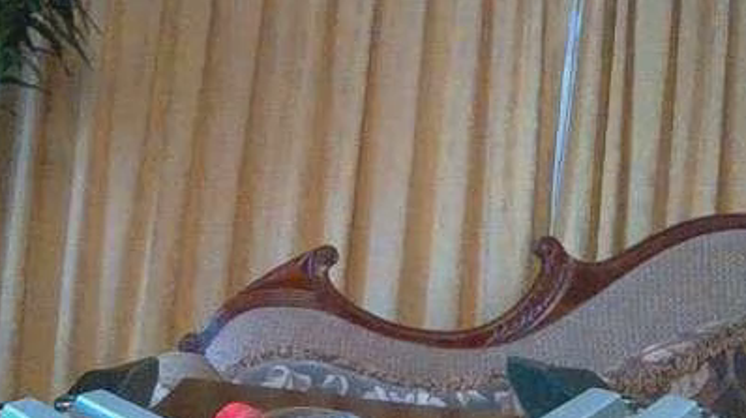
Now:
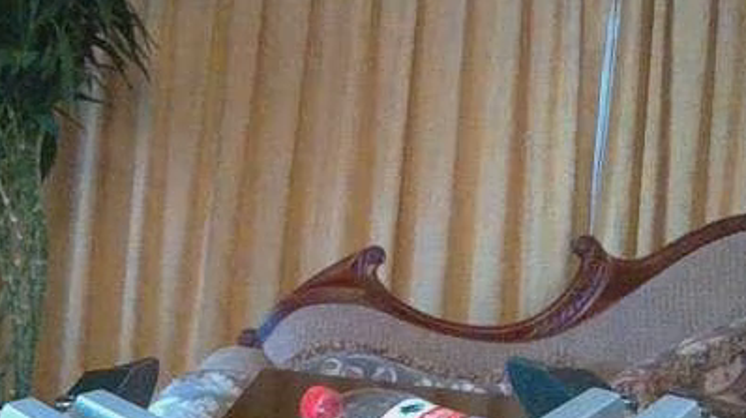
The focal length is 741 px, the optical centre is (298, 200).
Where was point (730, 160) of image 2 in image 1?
[690, 162]
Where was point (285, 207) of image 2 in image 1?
[234, 204]
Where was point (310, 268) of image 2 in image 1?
[260, 269]
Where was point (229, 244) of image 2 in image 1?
[174, 243]
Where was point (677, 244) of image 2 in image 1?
[641, 246]
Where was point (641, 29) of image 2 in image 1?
[604, 26]
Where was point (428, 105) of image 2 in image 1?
[385, 100]
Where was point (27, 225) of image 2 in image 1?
out of view
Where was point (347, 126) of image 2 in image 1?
[301, 120]
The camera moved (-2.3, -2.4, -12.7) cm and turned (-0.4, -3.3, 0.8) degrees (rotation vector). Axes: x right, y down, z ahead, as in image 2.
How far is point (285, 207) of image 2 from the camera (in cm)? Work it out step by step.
In image 1: (234, 204)
Lens distortion: small
Corrected for the turn = (234, 204) rotated by (0.4, 3.3, -0.8) degrees = (277, 199)
Parallax in x = 277 - 285 = -8 px, too small to triangulate
Estimated depth: about 254.5 cm
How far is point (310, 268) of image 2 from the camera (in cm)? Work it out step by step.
In image 1: (260, 269)
Lens distortion: small
Corrected for the turn = (260, 269) rotated by (0.4, 3.3, -0.8) degrees = (304, 264)
Parallax in x = 304 - 310 = -6 px, too small to triangulate
Estimated depth: about 250.1 cm
